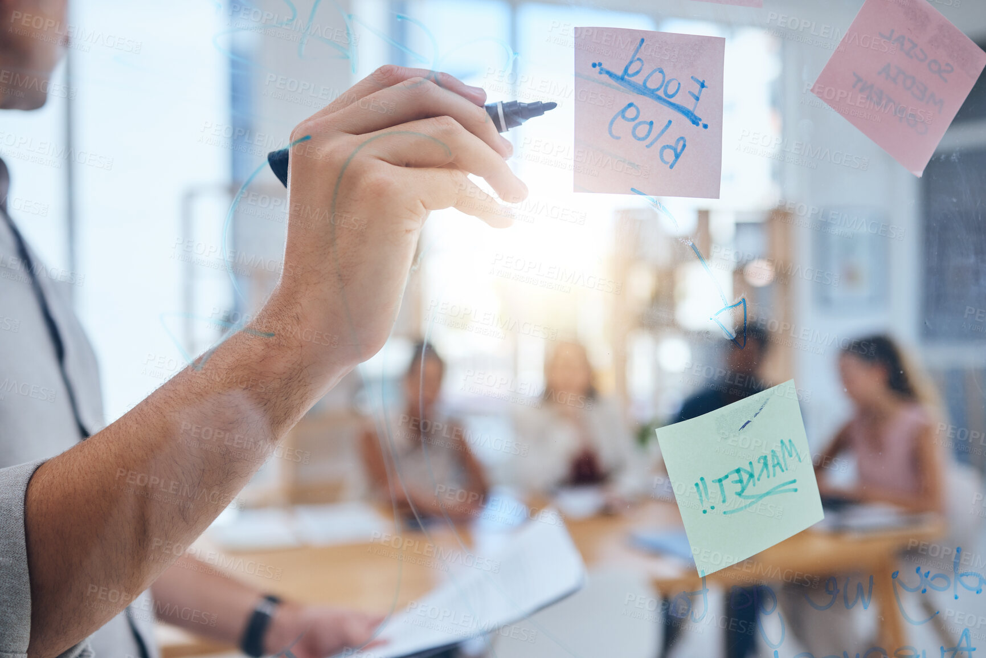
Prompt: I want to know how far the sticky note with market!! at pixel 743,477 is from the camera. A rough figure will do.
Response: Around 349 mm.

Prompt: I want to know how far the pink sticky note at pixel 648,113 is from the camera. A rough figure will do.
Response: Around 339 mm.

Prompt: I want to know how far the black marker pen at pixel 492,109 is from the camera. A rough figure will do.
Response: Around 331 mm.

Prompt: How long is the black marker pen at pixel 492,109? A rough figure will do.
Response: I'd put the black marker pen at pixel 492,109 at 136 mm.

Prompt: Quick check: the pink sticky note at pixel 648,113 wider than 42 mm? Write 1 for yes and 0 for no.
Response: 1

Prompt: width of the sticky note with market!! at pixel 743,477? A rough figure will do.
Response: Maybe 81 mm.

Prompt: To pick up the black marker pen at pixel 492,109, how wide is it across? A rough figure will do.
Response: About 13 mm.

